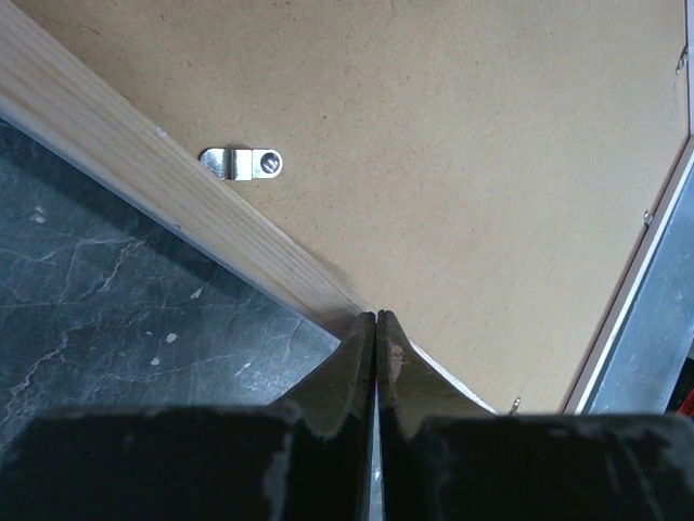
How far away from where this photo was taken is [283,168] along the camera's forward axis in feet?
0.435

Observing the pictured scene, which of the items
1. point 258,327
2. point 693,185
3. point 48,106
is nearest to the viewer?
point 48,106

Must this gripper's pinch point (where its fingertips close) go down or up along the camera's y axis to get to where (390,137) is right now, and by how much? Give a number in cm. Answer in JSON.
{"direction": "up", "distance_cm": 6.0}

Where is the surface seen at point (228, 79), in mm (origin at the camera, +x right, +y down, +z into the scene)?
(-28, -44, 115)

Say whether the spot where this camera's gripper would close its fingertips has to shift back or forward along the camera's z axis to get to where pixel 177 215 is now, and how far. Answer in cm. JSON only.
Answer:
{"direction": "back", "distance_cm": 4.3}

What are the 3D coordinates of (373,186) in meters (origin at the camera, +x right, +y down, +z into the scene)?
(0.009, -0.025, 0.157)

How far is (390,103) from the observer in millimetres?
152

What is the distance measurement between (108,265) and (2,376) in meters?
0.032

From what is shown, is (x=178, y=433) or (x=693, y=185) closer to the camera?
(x=178, y=433)

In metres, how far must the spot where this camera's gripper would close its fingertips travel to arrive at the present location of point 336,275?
0.020

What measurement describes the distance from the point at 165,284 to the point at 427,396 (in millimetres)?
80

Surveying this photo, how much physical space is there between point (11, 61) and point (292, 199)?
70 mm

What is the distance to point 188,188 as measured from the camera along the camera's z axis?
0.106 meters

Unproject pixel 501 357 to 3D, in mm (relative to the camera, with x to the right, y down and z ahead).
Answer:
(85, 53, 253)

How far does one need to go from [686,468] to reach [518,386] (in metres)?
0.270

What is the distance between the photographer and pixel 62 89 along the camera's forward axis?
88 millimetres

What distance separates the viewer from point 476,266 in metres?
0.213

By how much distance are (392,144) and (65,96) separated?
9.6 centimetres

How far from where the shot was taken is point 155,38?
0.103 meters

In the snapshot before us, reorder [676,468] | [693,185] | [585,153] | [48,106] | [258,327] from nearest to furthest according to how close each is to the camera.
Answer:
[676,468]
[48,106]
[258,327]
[585,153]
[693,185]

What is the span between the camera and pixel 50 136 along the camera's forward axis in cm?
8.9

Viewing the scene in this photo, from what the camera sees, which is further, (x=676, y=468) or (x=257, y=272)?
(x=257, y=272)

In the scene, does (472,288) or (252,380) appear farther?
(472,288)

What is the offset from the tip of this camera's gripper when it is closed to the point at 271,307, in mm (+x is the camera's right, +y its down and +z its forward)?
(-32, -4, 4)

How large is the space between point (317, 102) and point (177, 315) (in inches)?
2.79

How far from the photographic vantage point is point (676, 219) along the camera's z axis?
473 millimetres

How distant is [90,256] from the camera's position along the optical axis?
0.372ft
